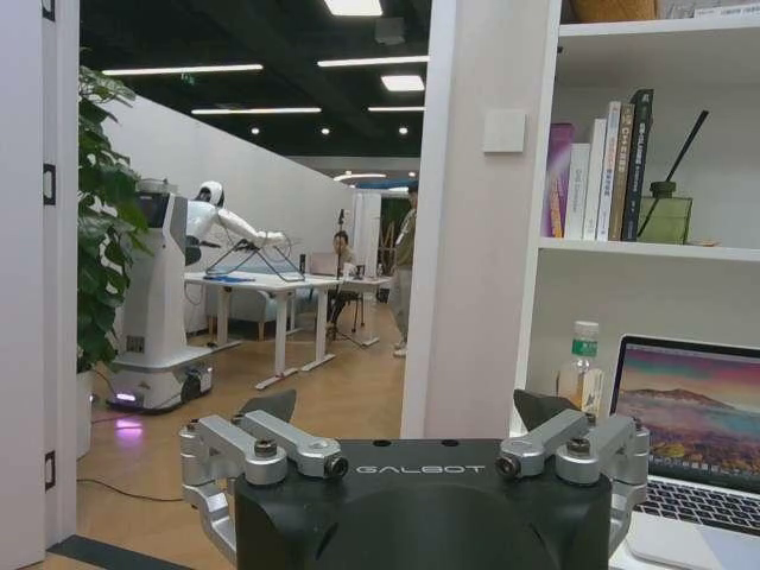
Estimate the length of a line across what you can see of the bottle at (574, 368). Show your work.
Real size ≈ 5.9 cm
Opposite edges: (561, 368), (597, 368)
Apparent size = 597 − 561 = 36 px
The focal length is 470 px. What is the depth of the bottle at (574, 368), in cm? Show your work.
Distance from the camera = focal length × real size ÷ apparent size = 470 × 5.9 ÷ 36 = 77.0 cm
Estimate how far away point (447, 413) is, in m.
1.110
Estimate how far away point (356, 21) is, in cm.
559.4
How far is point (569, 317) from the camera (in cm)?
100.6
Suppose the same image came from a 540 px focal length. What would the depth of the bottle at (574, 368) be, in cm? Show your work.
Distance from the camera = focal length × real size ÷ apparent size = 540 × 5.9 ÷ 36 = 88.5 cm
